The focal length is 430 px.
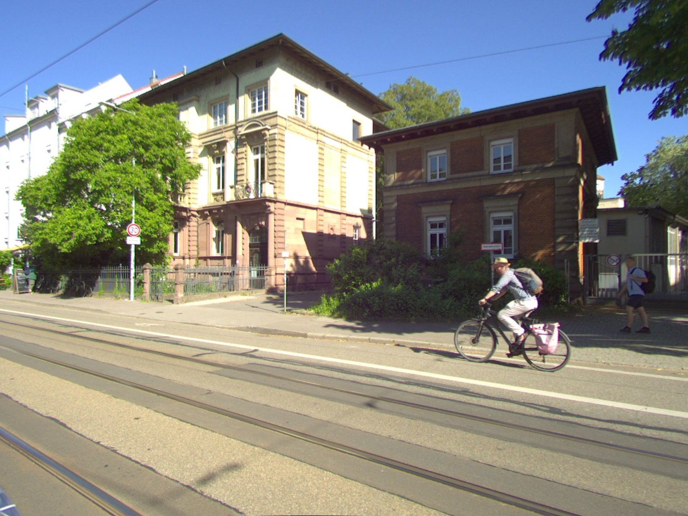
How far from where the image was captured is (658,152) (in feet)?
190

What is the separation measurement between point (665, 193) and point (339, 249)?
44641 millimetres

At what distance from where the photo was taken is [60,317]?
50.5 feet

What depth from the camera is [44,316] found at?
15497mm

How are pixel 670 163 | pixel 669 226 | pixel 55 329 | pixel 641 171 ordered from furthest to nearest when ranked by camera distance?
1. pixel 641 171
2. pixel 670 163
3. pixel 669 226
4. pixel 55 329

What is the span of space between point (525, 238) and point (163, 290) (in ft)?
52.0

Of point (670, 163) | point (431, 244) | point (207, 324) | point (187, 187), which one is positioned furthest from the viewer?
point (670, 163)

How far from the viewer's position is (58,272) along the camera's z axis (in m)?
23.8

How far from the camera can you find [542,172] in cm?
1629

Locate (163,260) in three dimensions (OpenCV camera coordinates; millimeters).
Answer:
(-9880, 132, 22787)

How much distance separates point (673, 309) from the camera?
14.6 m

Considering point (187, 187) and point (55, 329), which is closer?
point (55, 329)

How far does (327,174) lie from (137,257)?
12.0 m

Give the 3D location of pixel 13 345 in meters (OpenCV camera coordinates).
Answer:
(-6.82, 1.75, 8.39)

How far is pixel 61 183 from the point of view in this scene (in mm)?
18772

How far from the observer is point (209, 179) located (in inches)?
1014

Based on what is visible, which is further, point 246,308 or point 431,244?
point 431,244

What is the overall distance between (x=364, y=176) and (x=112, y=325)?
2116 cm

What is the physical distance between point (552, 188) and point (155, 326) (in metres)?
14.6

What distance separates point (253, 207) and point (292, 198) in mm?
2216

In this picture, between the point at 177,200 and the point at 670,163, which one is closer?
the point at 177,200

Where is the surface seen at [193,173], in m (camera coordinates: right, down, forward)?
(-8.17, -4.41, 22.65)

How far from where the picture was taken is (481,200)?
17.3 metres
